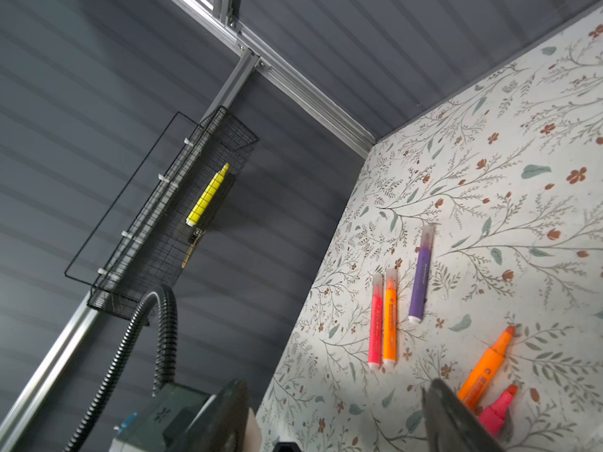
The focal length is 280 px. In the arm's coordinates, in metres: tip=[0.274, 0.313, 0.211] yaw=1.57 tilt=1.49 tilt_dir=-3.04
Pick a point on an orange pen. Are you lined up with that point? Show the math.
Orange pen: pixel (389, 305)
Spot straight below the gripper: below the picture
Offset right in the picture ≈ -0.112 m
Offset up in the picture ≈ 0.221 m
Picture right, in the arm's axes = (cos(yaw), sin(yaw)) = (cos(1.57), sin(1.57)) = (0.001, 1.000)
Picture up, in the arm's axes = (-sin(yaw), cos(yaw)) = (-1.000, 0.001)
Move = offset right · picture right + offset up · picture up = -0.112 · (0.001, 1.000) + 0.221 · (-1.000, 0.001) = (-0.221, -0.112) m
Target = tip + move = (0.274, 0.313) + (-0.221, -0.112) = (0.053, 0.201) m
Distance to move = √((-0.221)² + (-0.112)²) = 0.248 m
Lined up (within 0.02 m)? 0.248 ≥ 0.02, so no
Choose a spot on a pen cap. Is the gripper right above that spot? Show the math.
Pen cap: pixel (428, 228)
Spot straight below the gripper: below the picture
Offset right in the picture ≈ -0.018 m
Offset up in the picture ≈ 0.288 m
Picture right, in the arm's axes = (cos(yaw), sin(yaw)) = (cos(1.57), sin(1.57)) = (0.001, 1.000)
Picture up, in the arm's axes = (-sin(yaw), cos(yaw)) = (-1.000, 0.001)
Move = offset right · picture right + offset up · picture up = -0.018 · (0.001, 1.000) + 0.288 · (-1.000, 0.001) = (-0.288, -0.018) m
Target = tip + move = (0.274, 0.313) + (-0.288, -0.018) = (-0.014, 0.295) m
Distance to move = √((-0.288)² + (-0.018)²) = 0.289 m
Lined up (within 0.02 m)? 0.289 ≥ 0.02, so no
